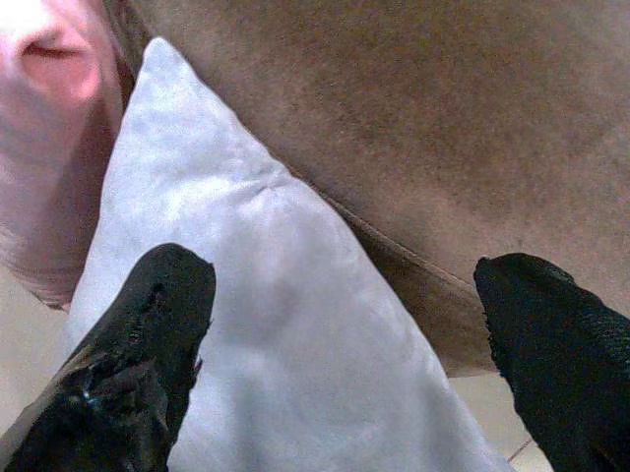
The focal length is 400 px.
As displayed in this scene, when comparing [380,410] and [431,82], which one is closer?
[380,410]

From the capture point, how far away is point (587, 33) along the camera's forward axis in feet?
0.914

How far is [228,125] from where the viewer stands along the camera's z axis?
0.207 meters

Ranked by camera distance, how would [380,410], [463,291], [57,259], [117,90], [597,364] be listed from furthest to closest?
[57,259] → [117,90] → [463,291] → [380,410] → [597,364]

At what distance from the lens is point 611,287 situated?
0.219m

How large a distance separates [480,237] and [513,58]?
117 millimetres

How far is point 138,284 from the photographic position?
0.254ft

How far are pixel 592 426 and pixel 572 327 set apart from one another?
0.61 inches

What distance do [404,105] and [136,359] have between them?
7.46 inches

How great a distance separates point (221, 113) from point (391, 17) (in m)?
0.113

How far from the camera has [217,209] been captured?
18.4 centimetres

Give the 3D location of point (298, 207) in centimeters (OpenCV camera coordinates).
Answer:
(-0.8, -1.1, 19.3)

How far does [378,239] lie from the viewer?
7.96 inches

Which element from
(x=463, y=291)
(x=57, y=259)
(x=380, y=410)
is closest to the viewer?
(x=380, y=410)

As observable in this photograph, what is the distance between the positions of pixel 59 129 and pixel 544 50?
1.052 feet

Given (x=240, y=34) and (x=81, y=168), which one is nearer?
(x=240, y=34)

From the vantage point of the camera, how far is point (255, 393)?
169 millimetres

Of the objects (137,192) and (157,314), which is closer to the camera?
(157,314)

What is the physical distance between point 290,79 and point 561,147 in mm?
159

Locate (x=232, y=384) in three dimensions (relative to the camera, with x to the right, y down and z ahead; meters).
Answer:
(-0.036, 0.066, 0.171)

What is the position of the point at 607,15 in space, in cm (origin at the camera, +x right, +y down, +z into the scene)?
(22.3, -16.5, 30.7)

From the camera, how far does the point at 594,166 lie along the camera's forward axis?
0.762 feet

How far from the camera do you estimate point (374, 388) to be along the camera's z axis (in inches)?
6.65
